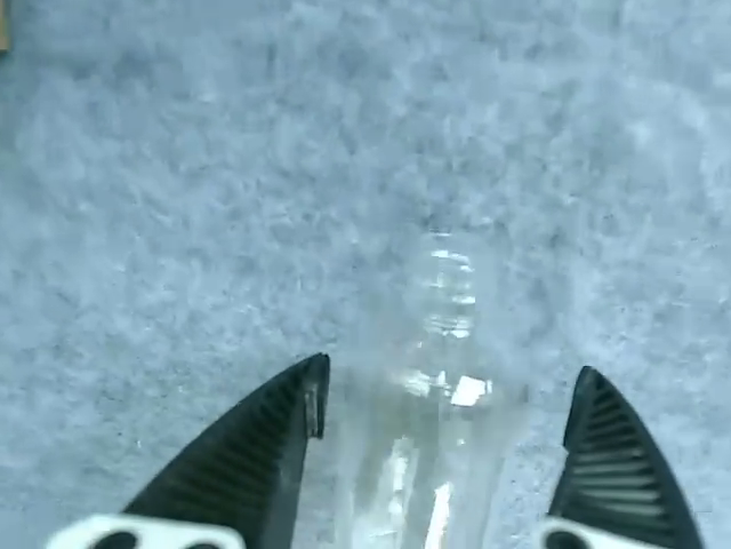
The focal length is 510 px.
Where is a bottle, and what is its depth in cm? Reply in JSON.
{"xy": [435, 411], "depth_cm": 13.6}
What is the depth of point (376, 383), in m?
0.141
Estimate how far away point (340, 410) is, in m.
0.144
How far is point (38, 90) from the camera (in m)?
0.112
